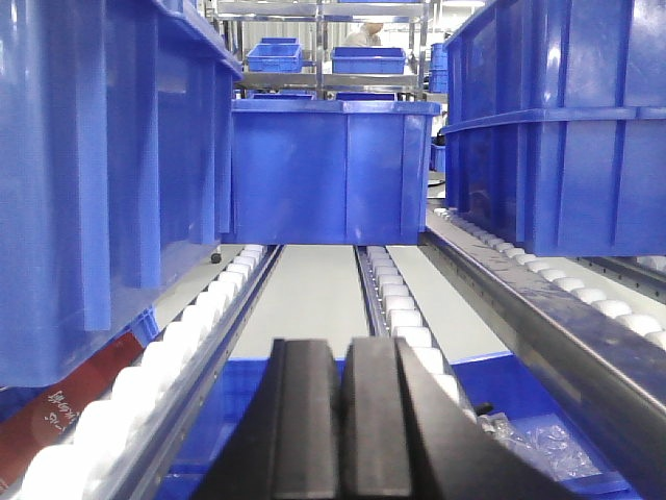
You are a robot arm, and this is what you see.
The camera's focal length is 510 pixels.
**Question:** Quick one: depth of point column 633, row 76?
[A] 56.4 cm [B] 29.3 cm [C] 15.2 cm
**Answer:** A

**Question:** Is point column 631, row 440 or point column 415, row 107 the nearer one?
[A] point column 415, row 107 [B] point column 631, row 440
**Answer:** B

**Question:** Point column 513, row 343 is how far from the camera?
[A] 38.0 cm [B] 79.8 cm
**Answer:** A

**Question:** What's the distance from my viewpoint to point column 505, row 180?
[A] 127.9 cm [B] 469.6 cm [C] 66.7 cm [D] 245.1 cm
**Answer:** C

**Question:** Tell me the distance from the viewpoint to point column 16, row 195.
[A] 52.1 cm [B] 20.7 cm [C] 32.9 cm
**Answer:** B

